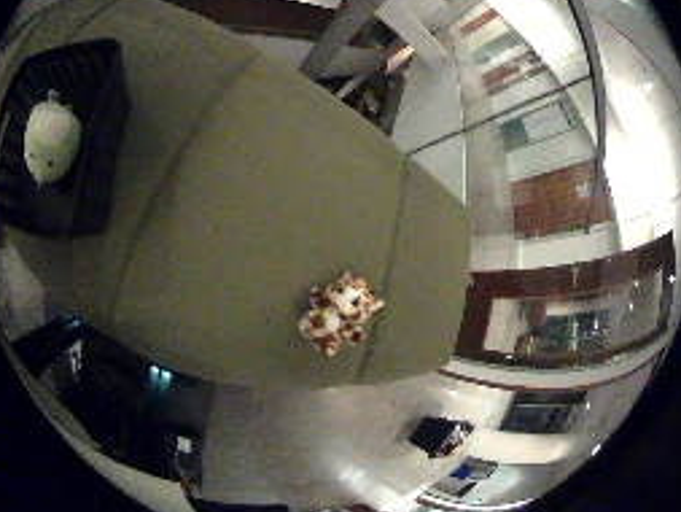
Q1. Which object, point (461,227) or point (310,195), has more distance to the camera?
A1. point (461,227)

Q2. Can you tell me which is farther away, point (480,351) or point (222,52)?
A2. point (480,351)

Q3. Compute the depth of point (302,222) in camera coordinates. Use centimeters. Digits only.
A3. 42

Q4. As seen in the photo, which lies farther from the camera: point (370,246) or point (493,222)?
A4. point (493,222)

